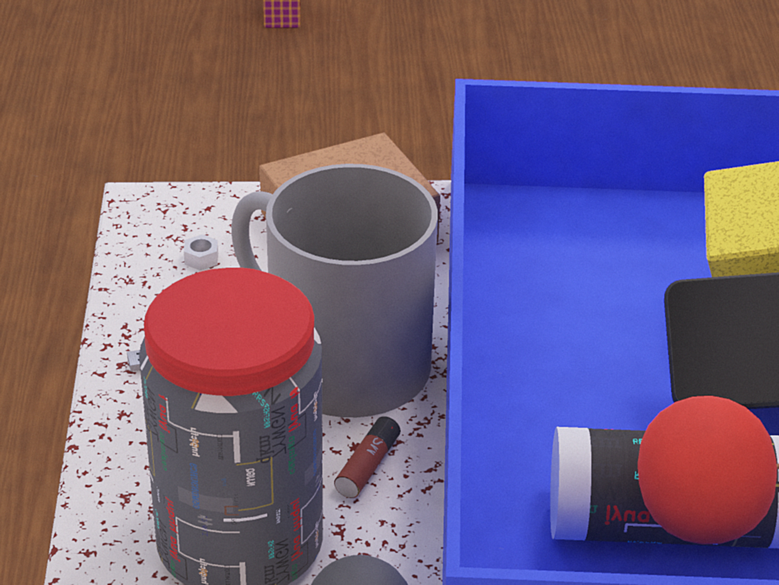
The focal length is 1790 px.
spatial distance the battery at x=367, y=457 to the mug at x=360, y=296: 0.082 m
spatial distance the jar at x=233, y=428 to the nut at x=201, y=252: 0.284 m
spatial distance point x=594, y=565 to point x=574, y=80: 1.574 m
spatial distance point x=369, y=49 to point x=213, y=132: 0.285 m
